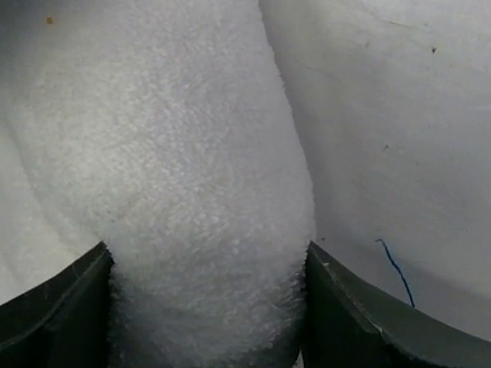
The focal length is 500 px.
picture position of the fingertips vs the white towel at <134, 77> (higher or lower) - lower
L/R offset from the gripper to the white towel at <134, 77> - 1.8 cm left
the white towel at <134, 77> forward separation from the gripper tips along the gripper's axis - 1.7 cm
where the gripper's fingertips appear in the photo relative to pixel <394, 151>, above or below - below
